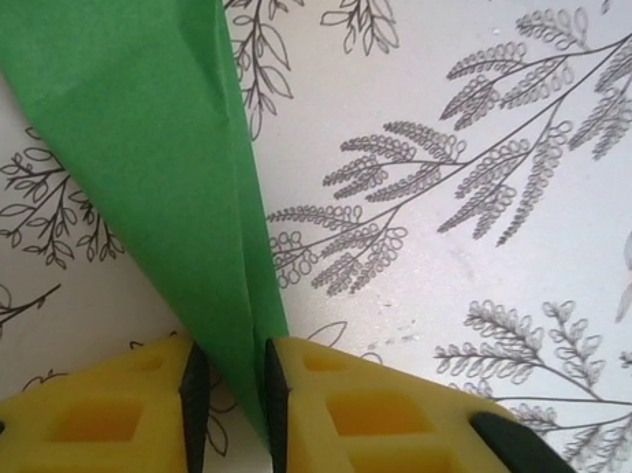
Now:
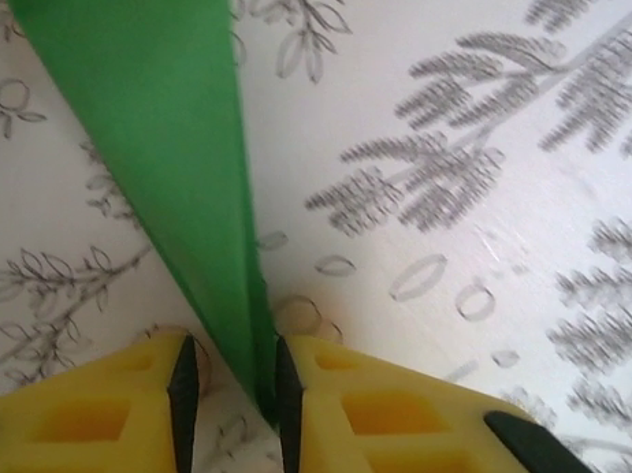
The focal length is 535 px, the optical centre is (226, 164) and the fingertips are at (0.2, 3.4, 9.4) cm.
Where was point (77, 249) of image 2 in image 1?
out of view
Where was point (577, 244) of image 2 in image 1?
[454, 319]
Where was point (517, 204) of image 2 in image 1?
[412, 278]
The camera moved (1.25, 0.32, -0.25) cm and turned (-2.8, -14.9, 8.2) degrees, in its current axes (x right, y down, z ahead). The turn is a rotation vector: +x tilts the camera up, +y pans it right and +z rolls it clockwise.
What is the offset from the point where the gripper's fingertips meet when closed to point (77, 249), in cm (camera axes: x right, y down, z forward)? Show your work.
Match in image 1: out of view, so can't triangulate
Estimated depth ≈ 9.6 cm
Right of the camera = (x - centre x) × depth / focal length = (77 - 226) × 9.6 / 535 = -2.7 cm
Down from the camera = (y - centre y) × depth / focal length = (249 - 164) × 9.6 / 535 = 1.5 cm
Offset = (right, down, depth) - fingertips = (-2.7, 1.5, 9.6) - (0.2, 3.4, 9.4) = (-2.9, -1.9, 0.2) cm
Is that point where the fingertips would close? maybe
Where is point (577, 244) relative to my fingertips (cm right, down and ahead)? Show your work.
Match in image 1: (454, 319)
Lens distortion: small
Corrected for the turn = (454, 319) rotated by (2.8, 14.9, -8.2) degrees = (662, 265)
Shift in x = 662 - 577 = 85 px
Pixels from centre = 662 - 226 = 436 px
Depth = (focal length × move right - pixels from centre × move ahead) / shift = (535 × 1.25 - 436 × (-0.25)) / 85 = (668.75 - (-109)) / 85 = 777.75 / 85 = 9.2 cm
Right of the camera = (x - centre x) × depth / focal length = (577 - 226) × 9.2 / 535 = 6.0 cm
Down from the camera = (y - centre y) × depth / focal length = (244 - 164) × 9.2 / 535 = 1.4 cm
Offset = (right, down, depth) - fingertips = (6.0, 1.4, 9.2) - (0.2, 3.4, 9.4) = (5.8, -2.0, -0.2) cm
Is that point where the fingertips would close? no
